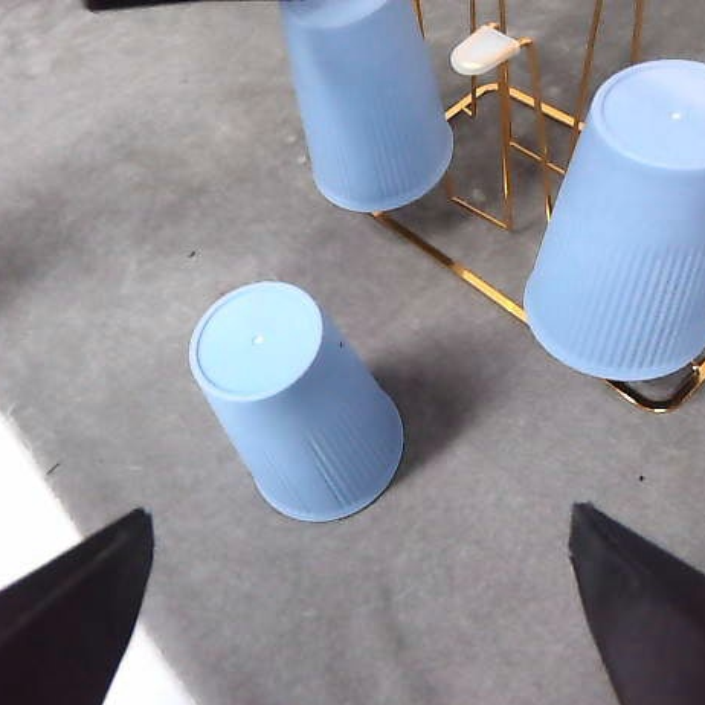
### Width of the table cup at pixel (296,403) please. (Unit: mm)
65 mm

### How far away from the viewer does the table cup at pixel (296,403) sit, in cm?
26.3 cm

